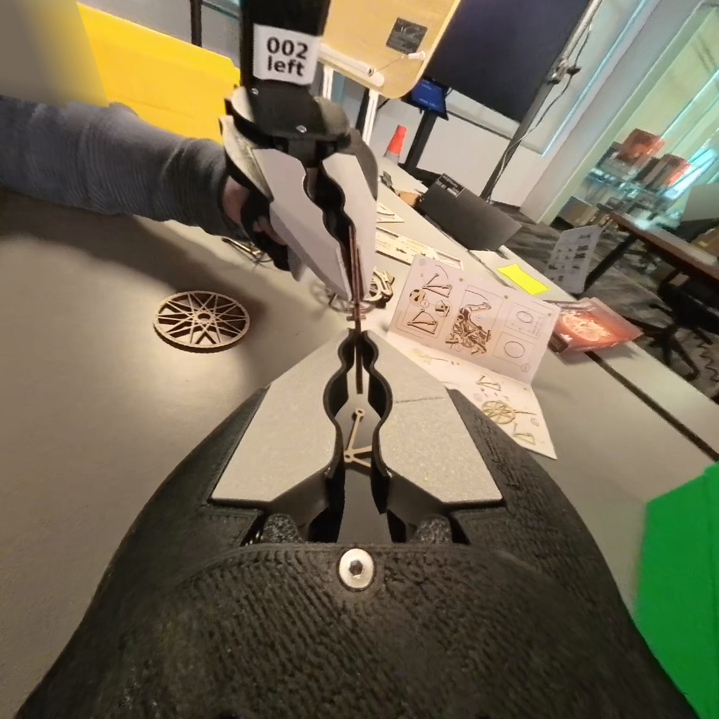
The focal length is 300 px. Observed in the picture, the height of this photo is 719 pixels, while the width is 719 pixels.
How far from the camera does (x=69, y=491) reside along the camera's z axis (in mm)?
139

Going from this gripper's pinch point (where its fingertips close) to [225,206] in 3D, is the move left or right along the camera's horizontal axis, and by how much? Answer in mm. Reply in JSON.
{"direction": "left", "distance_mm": 108}

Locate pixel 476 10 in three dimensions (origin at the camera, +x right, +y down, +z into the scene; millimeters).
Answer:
(540, -1606, 1388)

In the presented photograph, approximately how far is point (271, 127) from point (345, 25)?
625 millimetres

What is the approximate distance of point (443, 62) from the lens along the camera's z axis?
1476mm

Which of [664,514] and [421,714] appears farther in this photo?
[664,514]

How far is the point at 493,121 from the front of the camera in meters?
3.502

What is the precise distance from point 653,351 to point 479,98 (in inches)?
90.24

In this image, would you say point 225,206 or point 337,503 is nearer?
point 337,503

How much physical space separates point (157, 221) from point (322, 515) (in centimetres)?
32.6

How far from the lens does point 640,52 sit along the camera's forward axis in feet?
11.397

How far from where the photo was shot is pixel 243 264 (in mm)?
305

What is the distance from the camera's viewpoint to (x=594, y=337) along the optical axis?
42.2 centimetres

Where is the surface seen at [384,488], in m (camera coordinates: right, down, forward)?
(0.006, 0.031, 0.073)

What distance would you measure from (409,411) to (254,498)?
4.6 centimetres

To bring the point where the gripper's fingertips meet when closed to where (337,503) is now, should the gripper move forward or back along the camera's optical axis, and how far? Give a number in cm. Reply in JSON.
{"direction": "forward", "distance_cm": 2.1}

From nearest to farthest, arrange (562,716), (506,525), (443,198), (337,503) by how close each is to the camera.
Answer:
(562,716) → (506,525) → (337,503) → (443,198)

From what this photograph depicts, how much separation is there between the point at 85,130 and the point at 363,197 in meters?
0.238

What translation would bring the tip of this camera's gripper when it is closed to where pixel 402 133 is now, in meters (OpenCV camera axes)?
(0.209, -1.087, 1.314)

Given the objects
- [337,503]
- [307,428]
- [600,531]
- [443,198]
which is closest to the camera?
[307,428]

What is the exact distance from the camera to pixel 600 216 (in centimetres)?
496.0

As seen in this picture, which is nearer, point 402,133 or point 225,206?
point 225,206

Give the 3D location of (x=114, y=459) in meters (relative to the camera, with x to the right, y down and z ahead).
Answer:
(-0.125, 0.051, 0.153)

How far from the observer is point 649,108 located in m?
4.259

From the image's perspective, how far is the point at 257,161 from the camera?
0.164 m

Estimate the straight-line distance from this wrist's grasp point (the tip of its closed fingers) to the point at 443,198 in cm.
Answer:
69.1

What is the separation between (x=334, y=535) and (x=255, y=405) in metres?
0.110
